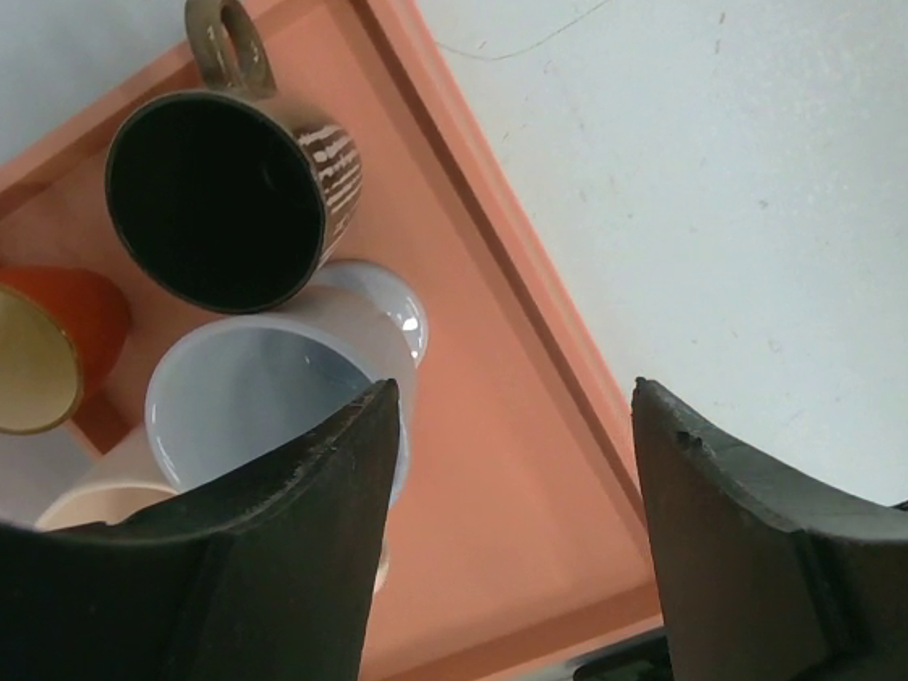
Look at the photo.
- Hey, is the orange tray located at <520, 571> within 90 mm of your fingertips right now?
[A] Yes
[B] No
- B
- After a 30 mm push forward along its pointing axis, is the end effector still shy of the mug located at <62, 314>?
[A] Yes
[B] No
- A
- To get my fingers lined up with the mug located at <62, 314>, which way and how far do I move sideways?
[A] 171 mm right
[B] 171 mm left
- B
